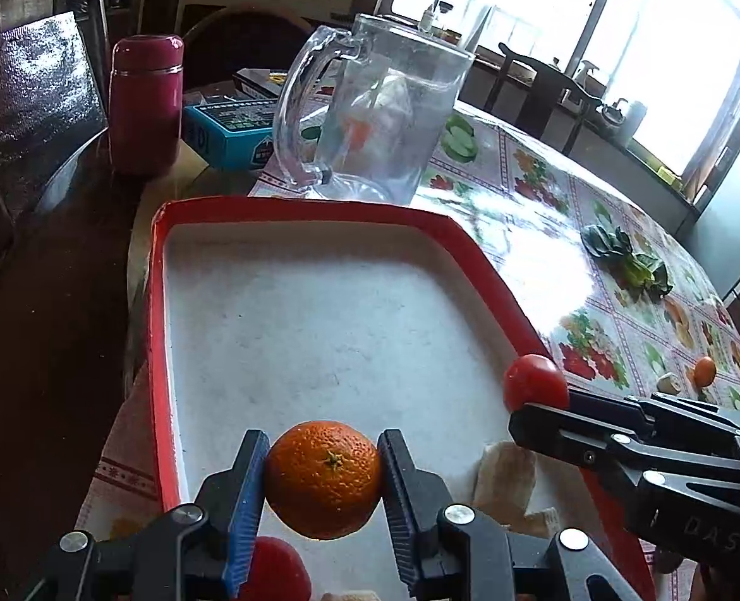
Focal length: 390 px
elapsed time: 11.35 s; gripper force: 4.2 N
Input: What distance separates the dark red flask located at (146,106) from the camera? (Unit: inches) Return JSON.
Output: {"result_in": 10.4}
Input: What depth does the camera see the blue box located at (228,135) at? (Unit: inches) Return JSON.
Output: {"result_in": 10.5}
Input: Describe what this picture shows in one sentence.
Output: A black gripper holds an orange citrus fruit above a white tray with a red rim, on a table with a patterned cloth, a clear glass jug and a dark pink flask.
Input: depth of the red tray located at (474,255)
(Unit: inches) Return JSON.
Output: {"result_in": 10.5}
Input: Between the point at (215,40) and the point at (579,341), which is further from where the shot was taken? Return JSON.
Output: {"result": "point at (215,40)"}
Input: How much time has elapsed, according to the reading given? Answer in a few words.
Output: 11.35 s
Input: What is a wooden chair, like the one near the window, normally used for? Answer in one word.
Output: Sitting
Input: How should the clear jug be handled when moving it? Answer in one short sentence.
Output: Lift it gently by its handle and keep it upright, as glass can break.
